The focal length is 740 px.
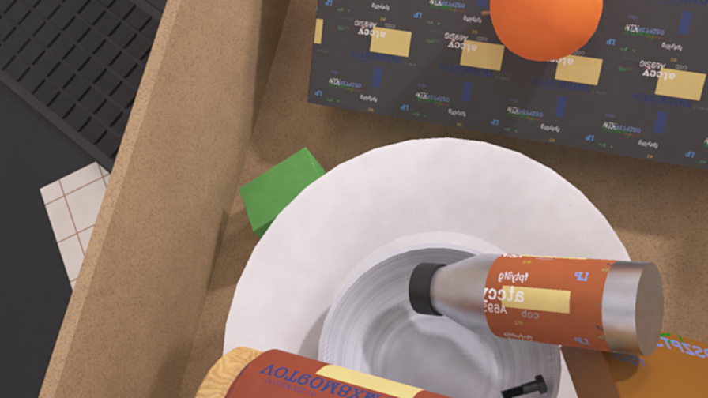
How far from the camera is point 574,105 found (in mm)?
487

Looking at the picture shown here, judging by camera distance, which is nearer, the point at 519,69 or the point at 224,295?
the point at 519,69

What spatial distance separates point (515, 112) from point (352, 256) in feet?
0.493

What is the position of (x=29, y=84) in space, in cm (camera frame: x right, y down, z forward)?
(-26.7, -9.4, 61.0)

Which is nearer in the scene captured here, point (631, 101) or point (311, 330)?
point (311, 330)

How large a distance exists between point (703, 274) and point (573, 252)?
0.105m

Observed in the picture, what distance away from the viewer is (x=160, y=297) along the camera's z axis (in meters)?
0.476

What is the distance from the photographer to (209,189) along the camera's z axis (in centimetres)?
52.2

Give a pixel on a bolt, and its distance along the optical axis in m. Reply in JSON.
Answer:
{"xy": [526, 388], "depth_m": 0.401}

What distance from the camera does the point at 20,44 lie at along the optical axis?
622 mm

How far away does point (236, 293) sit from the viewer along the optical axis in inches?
16.77

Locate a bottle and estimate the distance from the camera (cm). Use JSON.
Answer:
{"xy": [547, 299], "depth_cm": 36.0}

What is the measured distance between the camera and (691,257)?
509mm

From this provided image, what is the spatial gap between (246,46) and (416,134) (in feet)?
0.465

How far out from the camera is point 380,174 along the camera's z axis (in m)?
0.449

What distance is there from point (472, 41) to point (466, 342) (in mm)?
197

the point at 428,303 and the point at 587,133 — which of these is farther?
the point at 587,133

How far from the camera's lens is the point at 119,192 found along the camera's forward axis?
403 millimetres

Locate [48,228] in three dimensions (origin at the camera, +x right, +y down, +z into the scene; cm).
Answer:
(-24.4, 2.4, 59.2)
